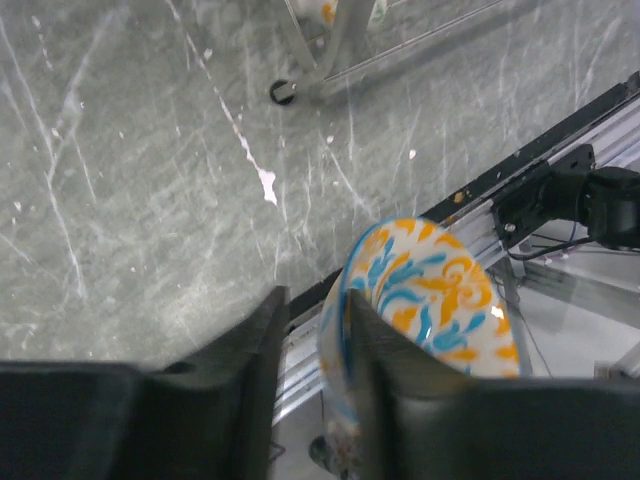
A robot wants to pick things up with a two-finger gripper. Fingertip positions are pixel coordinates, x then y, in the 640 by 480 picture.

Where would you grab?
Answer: [[276, 74], [293, 105]]

